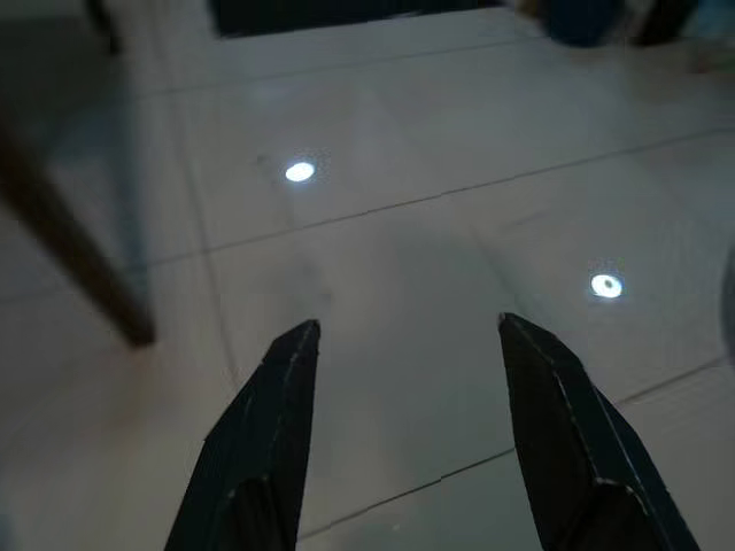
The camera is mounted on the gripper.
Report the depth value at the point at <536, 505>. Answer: 3.3 inches
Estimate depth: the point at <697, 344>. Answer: 36.9 inches
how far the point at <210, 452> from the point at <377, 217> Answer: 38.1 inches
